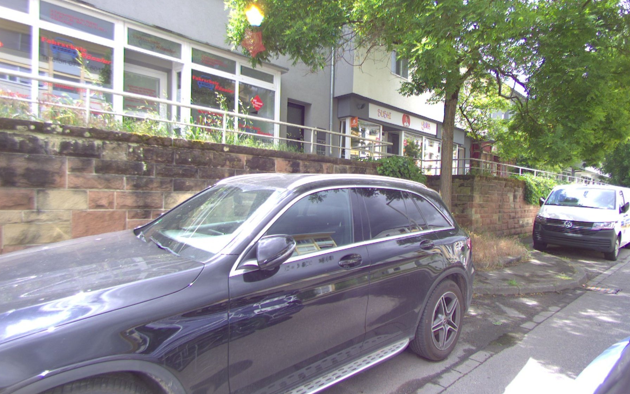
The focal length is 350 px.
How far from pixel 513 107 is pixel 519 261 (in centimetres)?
450

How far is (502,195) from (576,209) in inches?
73.1

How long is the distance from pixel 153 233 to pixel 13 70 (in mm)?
2271

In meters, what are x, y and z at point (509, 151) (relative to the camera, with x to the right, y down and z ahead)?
(6.22, -1.41, 11.08)

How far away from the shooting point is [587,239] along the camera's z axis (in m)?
8.79

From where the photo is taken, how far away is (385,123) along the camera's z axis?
13138 mm

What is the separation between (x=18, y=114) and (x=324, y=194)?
3149 millimetres

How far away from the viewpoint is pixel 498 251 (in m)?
6.72

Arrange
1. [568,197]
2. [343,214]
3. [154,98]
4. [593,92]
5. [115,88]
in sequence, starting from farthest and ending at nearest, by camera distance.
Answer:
[568,197]
[593,92]
[154,98]
[115,88]
[343,214]

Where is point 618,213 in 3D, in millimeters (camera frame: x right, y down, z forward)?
(7669, 389, 8776)

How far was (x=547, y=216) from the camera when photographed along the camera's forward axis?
977 cm

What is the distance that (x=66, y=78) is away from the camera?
3.55 metres

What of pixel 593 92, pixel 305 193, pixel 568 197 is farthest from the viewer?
pixel 568 197

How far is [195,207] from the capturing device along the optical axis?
3104mm

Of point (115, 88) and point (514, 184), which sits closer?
point (115, 88)

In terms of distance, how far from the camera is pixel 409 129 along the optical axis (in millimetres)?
14391

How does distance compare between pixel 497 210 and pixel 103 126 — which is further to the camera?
pixel 497 210

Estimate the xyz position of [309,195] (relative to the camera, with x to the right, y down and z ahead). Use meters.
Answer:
(-0.04, -0.01, 2.28)

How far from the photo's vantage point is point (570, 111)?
5469 mm

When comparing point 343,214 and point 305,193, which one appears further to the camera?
point 343,214

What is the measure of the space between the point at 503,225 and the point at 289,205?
405 inches

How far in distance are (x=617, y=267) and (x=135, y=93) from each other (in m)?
9.89

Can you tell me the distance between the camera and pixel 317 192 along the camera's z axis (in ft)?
7.60
